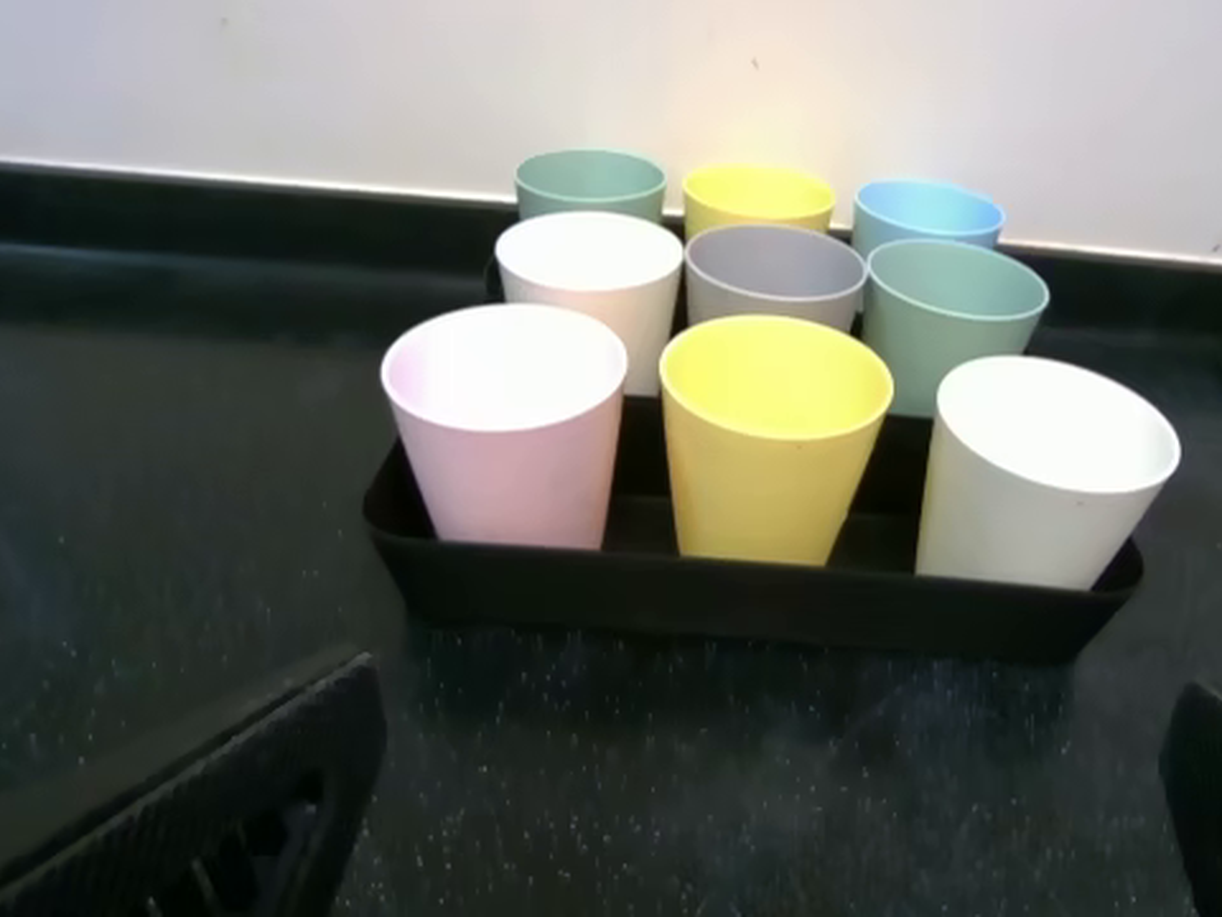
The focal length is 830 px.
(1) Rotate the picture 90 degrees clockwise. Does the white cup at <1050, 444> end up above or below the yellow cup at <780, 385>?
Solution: Below.
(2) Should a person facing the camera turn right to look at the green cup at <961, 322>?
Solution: No.
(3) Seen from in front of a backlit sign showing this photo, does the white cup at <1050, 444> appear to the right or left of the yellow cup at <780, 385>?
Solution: Right.
